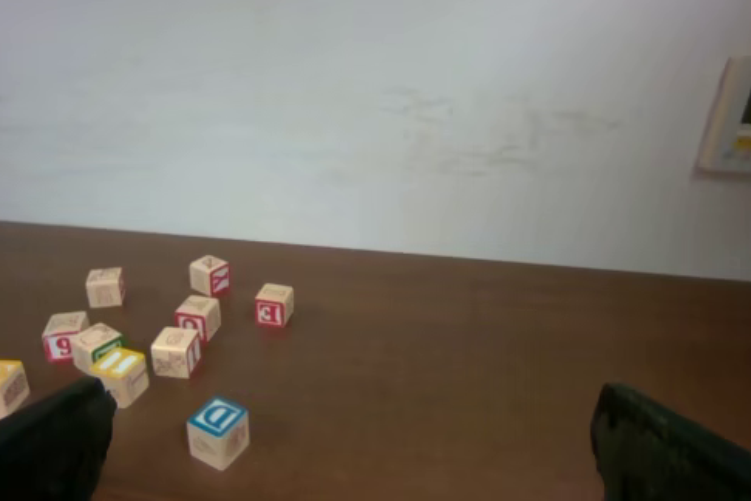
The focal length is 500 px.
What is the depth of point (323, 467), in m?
0.342
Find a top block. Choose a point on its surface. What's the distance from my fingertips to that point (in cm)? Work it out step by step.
Where the fingertips would meet: pixel (348, 405), depth ≈ 9.5 cm
Top block: pixel (207, 269), depth ≈ 53.2 cm
Ahead = object depth − fingertip depth = 53.2 − 9.5 = 43.7 cm
Right of the fingertips ≈ -15.0 cm
Down from the fingertips ≈ 1.7 cm
Distance = √(ahead² + right² + down²) = √(43.7² + (-15.0)² + 1.7²) = 46.2 cm
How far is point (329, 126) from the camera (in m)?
0.606
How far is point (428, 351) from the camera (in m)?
0.469
